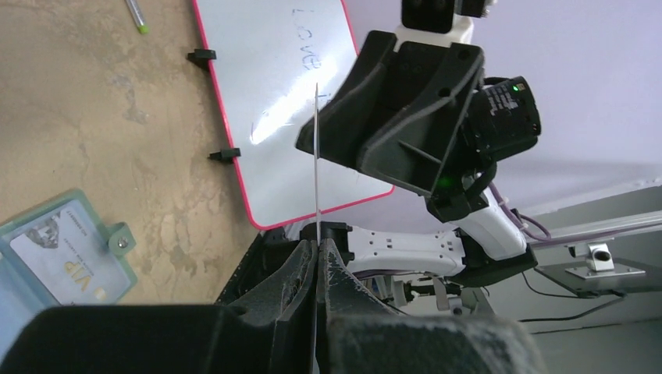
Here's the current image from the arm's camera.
Input: The surface at x=524, y=65 — depth, in centimeters? Just the number.
Output: 64.5
Input: How much more distant than the surface at x=39, y=199 is the surface at x=204, y=157, in centimeters? Just the number.
Output: 21.7
Input: Of the surface at x=491, y=226 and the surface at x=521, y=115, which one is farther from the camera?
Output: surface at x=491, y=226
Input: How far off is the surface at x=440, y=274 from whoever took this picture, in centimeters? Just the number.
Output: 53.7
Input: So how far away from us is the surface at x=641, y=221 in this picture, in centimeters? Just the number.
Output: 65.8
Input: Could you work out the distance between the surface at x=641, y=221 and the surface at x=204, y=157, in centimeters? Just the number.
Output: 82.2
Input: If you stretched a string from the surface at x=39, y=199 straight to the surface at x=491, y=226, how long would it be, in centimeters? Just the number.
Output: 47.1
